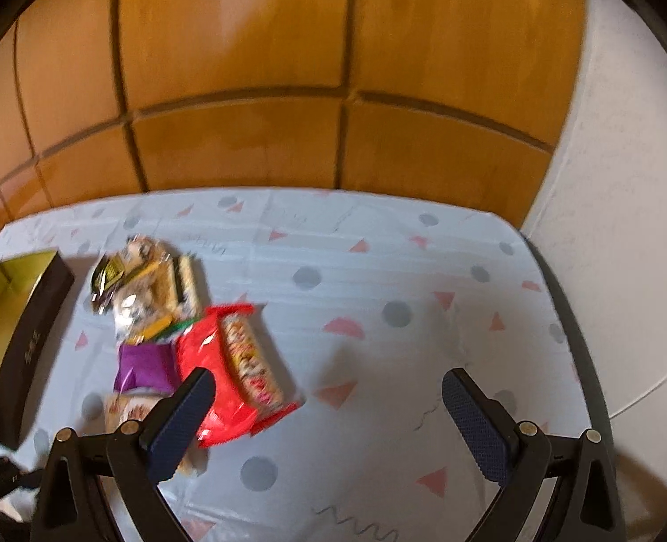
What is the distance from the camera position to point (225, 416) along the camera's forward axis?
0.165 metres

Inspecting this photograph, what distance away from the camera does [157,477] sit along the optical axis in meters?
0.049

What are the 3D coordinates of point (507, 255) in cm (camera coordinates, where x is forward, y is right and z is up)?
(35.7, 26.5, 2.7)

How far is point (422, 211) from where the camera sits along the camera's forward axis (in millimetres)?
409

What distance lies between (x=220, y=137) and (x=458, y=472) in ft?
1.719

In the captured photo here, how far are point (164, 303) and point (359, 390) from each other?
0.206 meters

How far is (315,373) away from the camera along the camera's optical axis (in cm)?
22.2

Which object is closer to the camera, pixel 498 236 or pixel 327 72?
pixel 327 72

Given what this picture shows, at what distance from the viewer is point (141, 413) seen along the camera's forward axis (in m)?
0.151

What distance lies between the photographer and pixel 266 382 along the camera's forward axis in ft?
0.622

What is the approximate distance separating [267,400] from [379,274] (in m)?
0.185

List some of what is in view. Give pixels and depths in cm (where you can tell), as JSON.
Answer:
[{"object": "white wall", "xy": [618, 201]}, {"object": "box", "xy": [19, 329]}, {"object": "red packet", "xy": [232, 369], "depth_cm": 18.9}]

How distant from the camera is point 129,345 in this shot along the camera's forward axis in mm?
188

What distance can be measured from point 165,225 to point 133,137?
0.216 m

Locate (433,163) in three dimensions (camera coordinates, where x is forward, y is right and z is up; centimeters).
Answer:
(40.4, 16.4, 17.8)

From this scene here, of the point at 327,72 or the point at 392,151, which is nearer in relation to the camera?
the point at 327,72

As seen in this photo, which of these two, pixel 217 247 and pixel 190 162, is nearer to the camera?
pixel 217 247

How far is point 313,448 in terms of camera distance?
0.176 m
